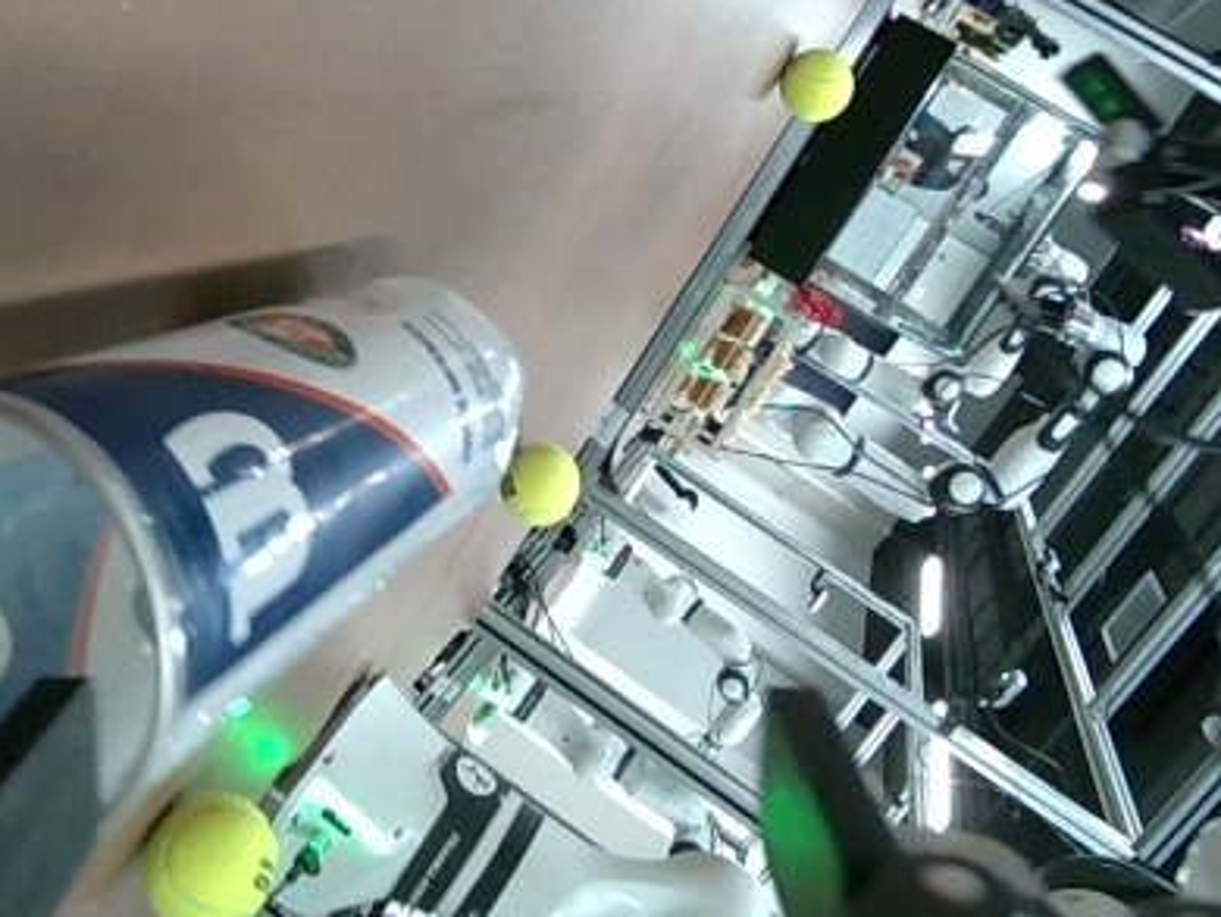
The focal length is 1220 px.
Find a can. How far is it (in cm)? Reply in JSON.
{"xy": [154, 517], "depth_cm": 18.2}
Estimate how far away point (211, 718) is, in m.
0.197
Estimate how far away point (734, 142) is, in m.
1.136
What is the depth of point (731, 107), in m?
0.961
